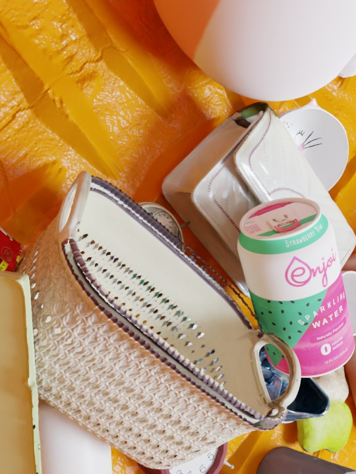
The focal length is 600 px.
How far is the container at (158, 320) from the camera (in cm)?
51.0
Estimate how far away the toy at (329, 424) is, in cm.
75.4
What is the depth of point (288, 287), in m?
0.541
